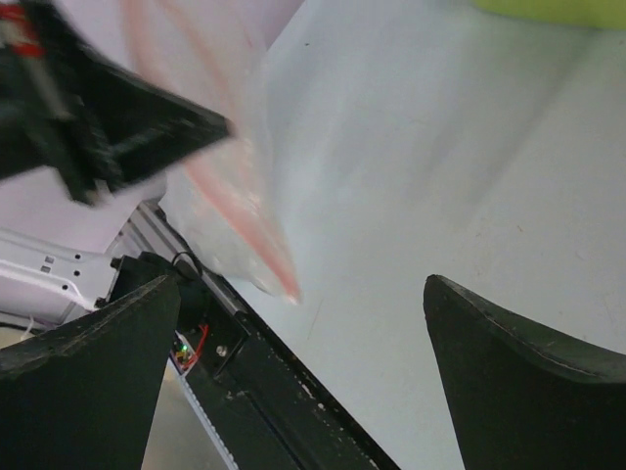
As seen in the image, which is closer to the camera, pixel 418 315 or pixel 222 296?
pixel 418 315

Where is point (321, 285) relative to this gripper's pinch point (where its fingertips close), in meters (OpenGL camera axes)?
(0.014, -0.041, -0.347)

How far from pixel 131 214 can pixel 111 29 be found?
0.321 metres

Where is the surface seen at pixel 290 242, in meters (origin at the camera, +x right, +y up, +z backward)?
(-0.030, -0.010, -0.548)

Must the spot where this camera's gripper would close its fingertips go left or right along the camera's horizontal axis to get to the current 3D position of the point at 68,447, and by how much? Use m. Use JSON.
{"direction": "left", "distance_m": 0.042}

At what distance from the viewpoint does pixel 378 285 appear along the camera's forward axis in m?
0.456

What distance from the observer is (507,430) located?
0.091 meters

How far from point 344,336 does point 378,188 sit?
6.99 inches

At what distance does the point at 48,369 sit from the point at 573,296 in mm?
386

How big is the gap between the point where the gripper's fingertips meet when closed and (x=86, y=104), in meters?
0.149

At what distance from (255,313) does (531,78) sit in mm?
415

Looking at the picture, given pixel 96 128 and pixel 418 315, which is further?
pixel 418 315

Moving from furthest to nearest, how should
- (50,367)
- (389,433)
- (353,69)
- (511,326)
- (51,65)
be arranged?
(353,69), (389,433), (51,65), (511,326), (50,367)

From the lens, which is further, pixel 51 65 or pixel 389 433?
pixel 389 433

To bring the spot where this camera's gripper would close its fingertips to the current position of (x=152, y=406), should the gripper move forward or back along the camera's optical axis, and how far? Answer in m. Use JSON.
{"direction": "back", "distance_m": 0.026}

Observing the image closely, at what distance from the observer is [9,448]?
2.49 inches

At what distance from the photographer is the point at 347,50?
636 mm

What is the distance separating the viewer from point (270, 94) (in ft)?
2.289

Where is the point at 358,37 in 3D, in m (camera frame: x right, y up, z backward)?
(0.068, 0.296, -0.633)

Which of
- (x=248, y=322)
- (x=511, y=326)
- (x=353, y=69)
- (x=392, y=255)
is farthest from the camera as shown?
(x=353, y=69)

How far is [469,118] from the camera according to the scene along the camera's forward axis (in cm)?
47.3

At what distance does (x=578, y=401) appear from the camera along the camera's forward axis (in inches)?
2.67

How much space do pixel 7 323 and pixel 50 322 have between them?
3.01 inches

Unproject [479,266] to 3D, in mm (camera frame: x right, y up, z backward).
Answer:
(159, -30, -405)

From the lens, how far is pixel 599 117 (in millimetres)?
399

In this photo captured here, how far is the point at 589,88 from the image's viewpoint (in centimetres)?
41.4

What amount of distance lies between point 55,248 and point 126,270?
0.076 meters
